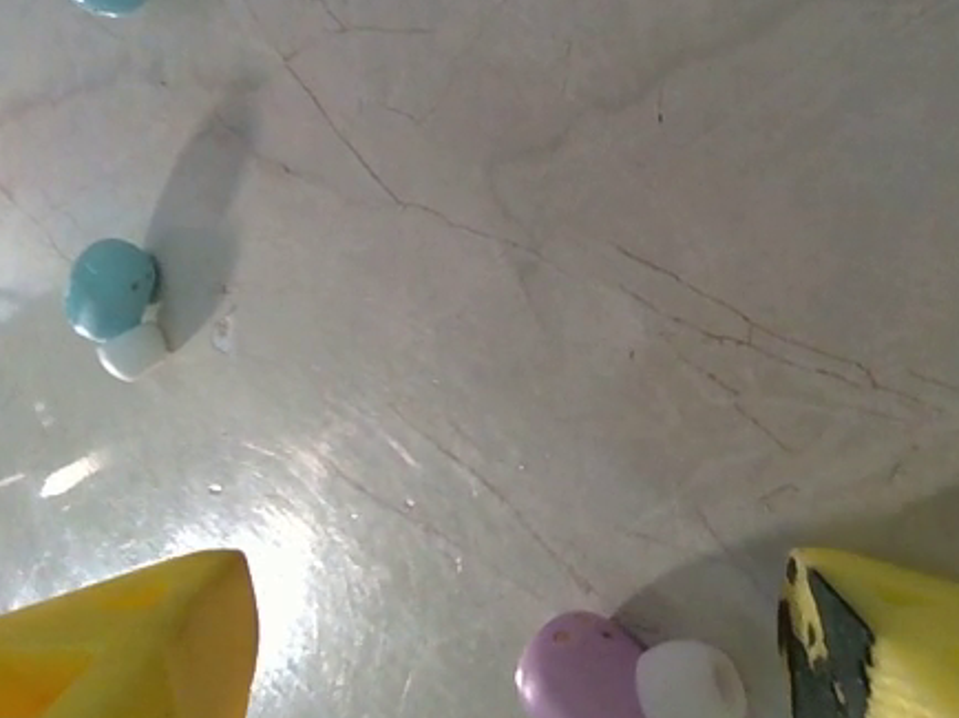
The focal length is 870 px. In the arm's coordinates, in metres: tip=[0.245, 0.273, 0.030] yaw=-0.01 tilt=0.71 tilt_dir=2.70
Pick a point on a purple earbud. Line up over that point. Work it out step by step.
Purple earbud: pixel (613, 699)
Spot straight below the gripper: (615, 525)
Offset right in the picture ~ 0.006 m
Offset up in the picture ~ -0.016 m
Picture right, in the arm's axes = (cos(yaw), sin(yaw)) = (cos(-0.01), sin(-0.01)) = (1.000, -0.010)
Picture up, in the arm's axes = (-sin(yaw), cos(yaw)) = (0.010, 1.000)
Move = offset right * picture right + offset up * picture up = 0.006 * (1.000, -0.010) + (-0.016) * (0.010, 1.000) = (0.006, -0.016) m
Goal = tip + move = (0.245, 0.273) + (0.006, -0.016) = (0.251, 0.257) m
Length of the move = sqrt(0.006**2 + (-0.016)**2) = 0.017 m
Lined up before moving (within 0.02 m)? 0.017 < 0.02, so yes
